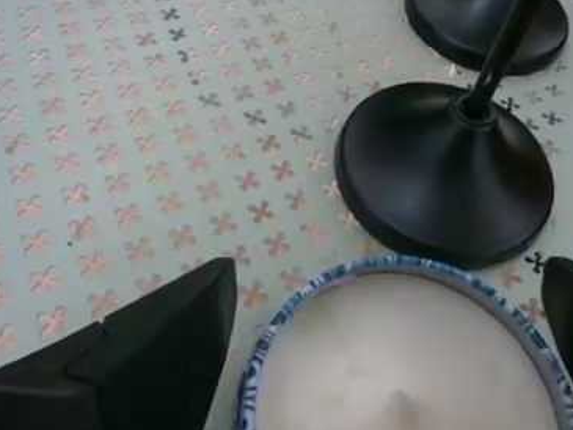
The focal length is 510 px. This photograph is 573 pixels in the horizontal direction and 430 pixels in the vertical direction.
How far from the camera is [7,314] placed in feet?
0.422

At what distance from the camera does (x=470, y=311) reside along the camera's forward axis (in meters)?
0.108

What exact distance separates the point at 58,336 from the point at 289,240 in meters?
0.061

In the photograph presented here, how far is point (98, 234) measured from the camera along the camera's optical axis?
0.466 feet

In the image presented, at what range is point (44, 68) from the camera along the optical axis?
0.170 m

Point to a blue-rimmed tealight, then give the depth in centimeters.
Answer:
[402,382], 10.2 centimeters

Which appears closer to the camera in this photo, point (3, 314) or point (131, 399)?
point (131, 399)

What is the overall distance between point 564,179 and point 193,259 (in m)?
0.123

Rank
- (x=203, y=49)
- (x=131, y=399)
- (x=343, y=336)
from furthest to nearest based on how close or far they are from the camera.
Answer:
(x=203, y=49) > (x=343, y=336) > (x=131, y=399)

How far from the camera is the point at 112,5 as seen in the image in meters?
0.190

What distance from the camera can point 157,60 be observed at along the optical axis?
6.97 inches

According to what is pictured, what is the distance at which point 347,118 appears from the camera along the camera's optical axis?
0.163 m

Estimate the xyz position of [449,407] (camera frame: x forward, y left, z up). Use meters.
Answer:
(0.100, -0.033, -0.039)

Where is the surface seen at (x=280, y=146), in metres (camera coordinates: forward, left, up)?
(0.162, 0.002, 0.022)

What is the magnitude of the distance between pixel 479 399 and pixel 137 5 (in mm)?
174

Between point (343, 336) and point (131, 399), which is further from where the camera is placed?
point (343, 336)

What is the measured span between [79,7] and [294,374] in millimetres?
155

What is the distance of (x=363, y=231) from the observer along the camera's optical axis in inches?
5.85
